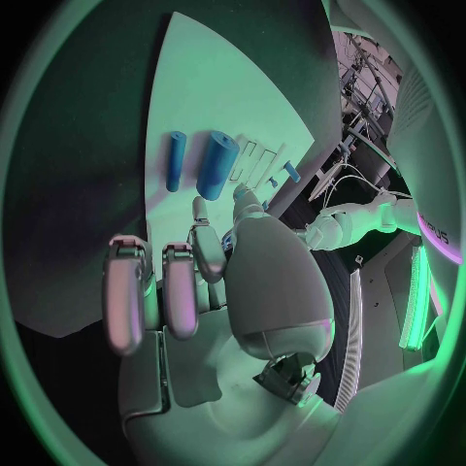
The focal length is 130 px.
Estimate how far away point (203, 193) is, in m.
0.147
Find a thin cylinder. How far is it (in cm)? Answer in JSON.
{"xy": [176, 159], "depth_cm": 10.5}
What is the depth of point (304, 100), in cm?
15.7
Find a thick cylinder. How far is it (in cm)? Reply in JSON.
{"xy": [217, 165], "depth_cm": 12.3}
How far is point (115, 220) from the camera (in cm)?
12.0
